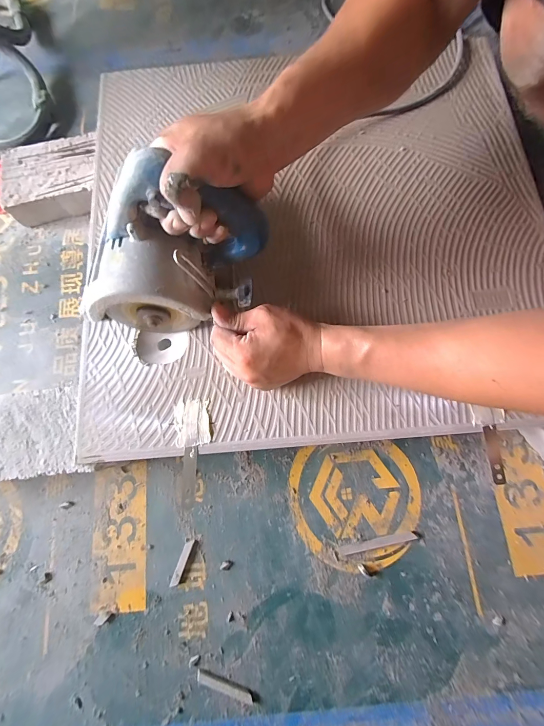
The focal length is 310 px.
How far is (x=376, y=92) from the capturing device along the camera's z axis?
0.290 m

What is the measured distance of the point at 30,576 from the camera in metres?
0.377

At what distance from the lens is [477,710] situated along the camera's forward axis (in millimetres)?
334

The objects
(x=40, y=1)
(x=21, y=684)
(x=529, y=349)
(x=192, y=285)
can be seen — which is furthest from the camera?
(x=40, y=1)

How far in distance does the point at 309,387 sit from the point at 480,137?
0.428 m

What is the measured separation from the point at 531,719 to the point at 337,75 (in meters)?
0.645

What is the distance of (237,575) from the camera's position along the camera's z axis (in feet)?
1.224

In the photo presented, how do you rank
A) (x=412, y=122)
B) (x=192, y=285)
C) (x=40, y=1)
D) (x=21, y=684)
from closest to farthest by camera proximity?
1. (x=192, y=285)
2. (x=21, y=684)
3. (x=412, y=122)
4. (x=40, y=1)

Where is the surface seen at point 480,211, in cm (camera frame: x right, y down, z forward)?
(27.2, -19.8, 40.3)

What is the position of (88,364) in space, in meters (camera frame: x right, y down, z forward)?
(-0.220, 0.002, 0.374)

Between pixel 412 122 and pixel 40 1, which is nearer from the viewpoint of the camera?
pixel 412 122

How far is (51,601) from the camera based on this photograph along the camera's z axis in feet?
1.216

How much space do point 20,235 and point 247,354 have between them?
451mm

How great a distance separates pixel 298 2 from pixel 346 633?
1.030 metres

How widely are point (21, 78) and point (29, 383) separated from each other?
561mm

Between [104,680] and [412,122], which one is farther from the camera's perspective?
[412,122]

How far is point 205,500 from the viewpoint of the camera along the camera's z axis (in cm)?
39.1

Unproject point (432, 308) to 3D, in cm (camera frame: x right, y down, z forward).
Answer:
(19.5, -6.6, 37.8)

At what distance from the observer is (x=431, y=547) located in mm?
370

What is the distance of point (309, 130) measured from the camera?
0.269 metres

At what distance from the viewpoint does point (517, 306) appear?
0.374 m

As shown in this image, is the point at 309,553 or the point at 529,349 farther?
the point at 309,553

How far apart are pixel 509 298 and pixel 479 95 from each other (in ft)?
1.047
